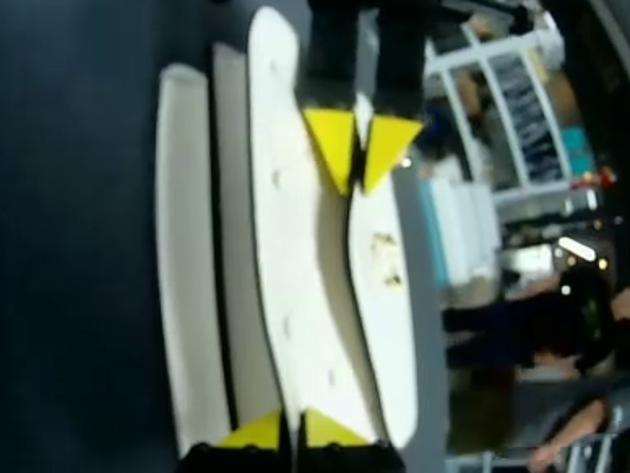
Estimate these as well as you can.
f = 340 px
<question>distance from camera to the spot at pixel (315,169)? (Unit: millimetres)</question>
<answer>About 146 millimetres.</answer>
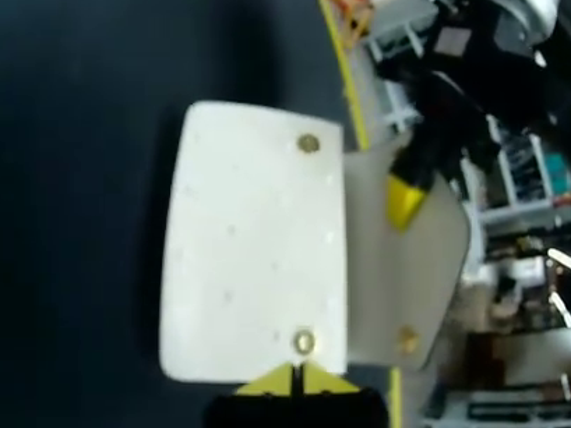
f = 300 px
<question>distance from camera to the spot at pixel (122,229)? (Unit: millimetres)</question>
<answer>About 204 millimetres.</answer>
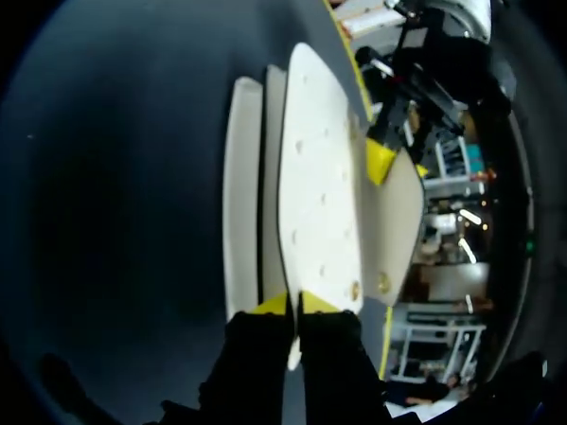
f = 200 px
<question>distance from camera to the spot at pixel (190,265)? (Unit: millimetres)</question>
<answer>About 103 millimetres.</answer>
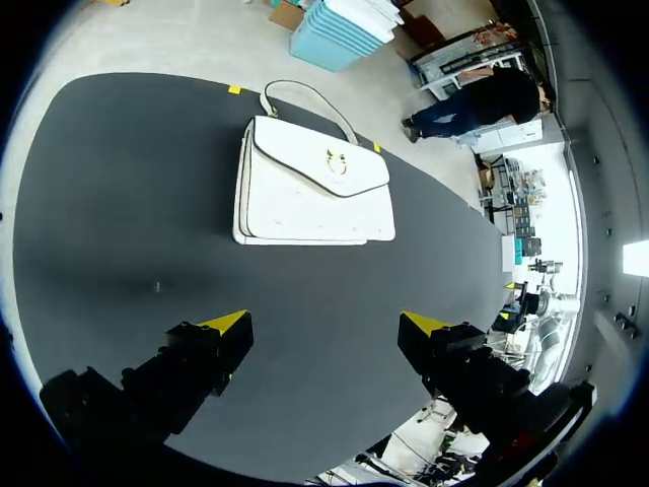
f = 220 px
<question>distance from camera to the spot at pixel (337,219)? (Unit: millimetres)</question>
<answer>About 228 millimetres.</answer>
